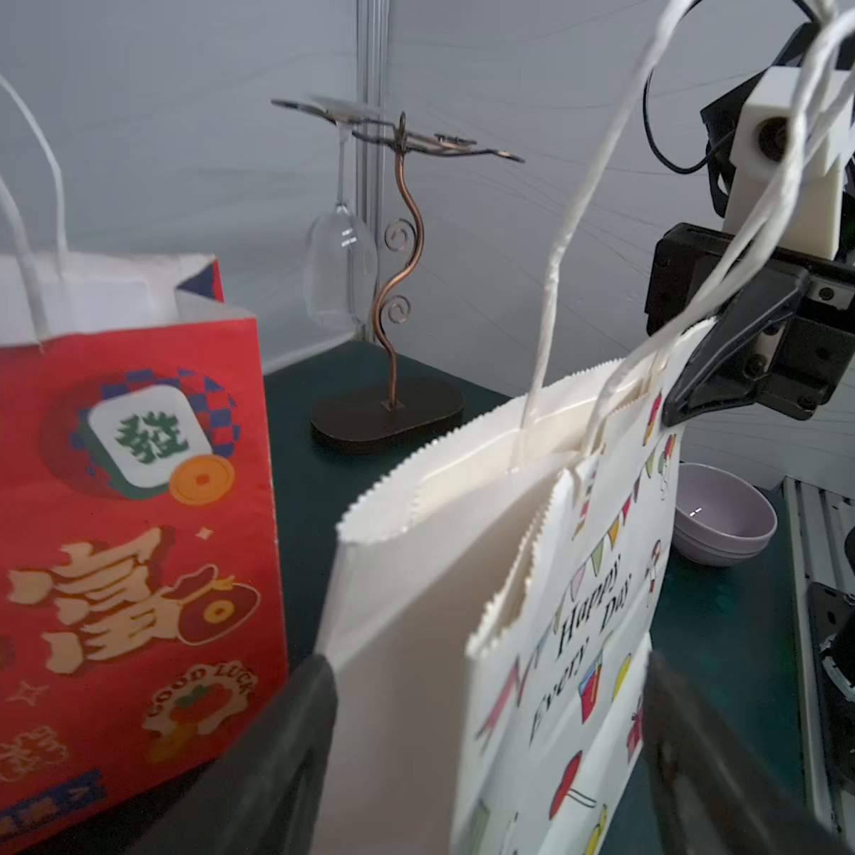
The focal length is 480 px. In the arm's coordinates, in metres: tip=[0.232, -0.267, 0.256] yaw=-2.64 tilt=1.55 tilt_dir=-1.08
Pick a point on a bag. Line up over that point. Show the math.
Bag: pixel (50, 621)
Spot straight below the gripper: (477, 731)
Offset right in the image ≈ -0.179 m
Offset up in the image ≈ 0.085 m
Image right, in the arm's axes = (cos(yaw), sin(yaw)) = (cos(-2.64), sin(-2.64)) = (-0.877, -0.481)
Image up, in the arm's axes = (-sin(yaw), cos(yaw)) = (0.481, -0.877)
Move = offset right × image right + offset up × image up = -0.179 × (-0.877, -0.481) + 0.085 × (0.481, -0.877) = (0.198, 0.012) m
Goal = tip + move = (0.232, -0.267) + (0.198, 0.012) = (0.430, -0.255) m
Distance to move = √(0.198² + 0.012²) = 0.198 m
Lined up before moving (within 0.02 m)? 0.198 ≥ 0.02, so no
